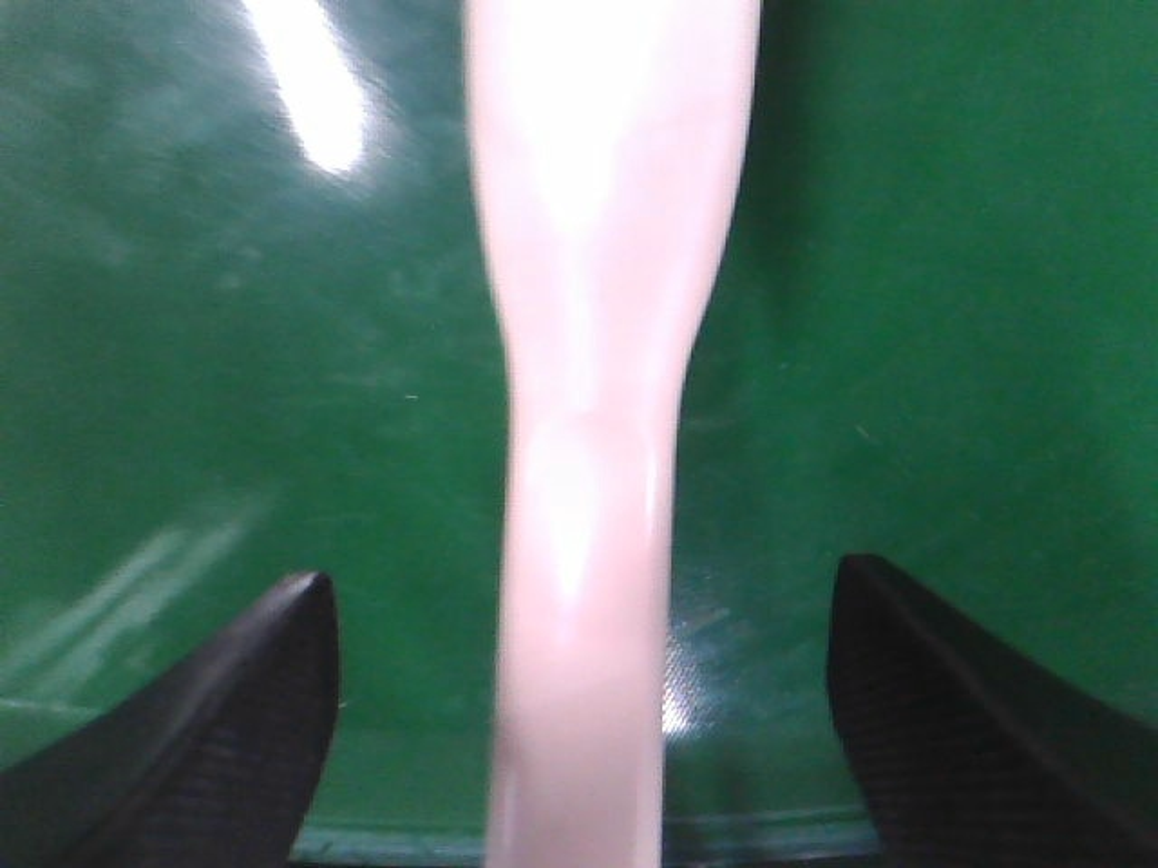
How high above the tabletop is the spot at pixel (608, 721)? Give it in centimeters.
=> 8 cm
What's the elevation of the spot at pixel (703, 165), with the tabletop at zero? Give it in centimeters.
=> 6 cm
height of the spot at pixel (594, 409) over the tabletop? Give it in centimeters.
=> 6 cm
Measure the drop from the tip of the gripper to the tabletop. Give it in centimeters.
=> 8 cm
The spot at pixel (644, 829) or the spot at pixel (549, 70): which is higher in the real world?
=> the spot at pixel (644, 829)
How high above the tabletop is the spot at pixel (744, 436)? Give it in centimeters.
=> 0 cm
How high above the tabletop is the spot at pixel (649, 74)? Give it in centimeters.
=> 6 cm
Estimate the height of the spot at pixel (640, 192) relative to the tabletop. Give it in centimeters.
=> 6 cm
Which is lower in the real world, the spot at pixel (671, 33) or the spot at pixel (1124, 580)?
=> the spot at pixel (1124, 580)
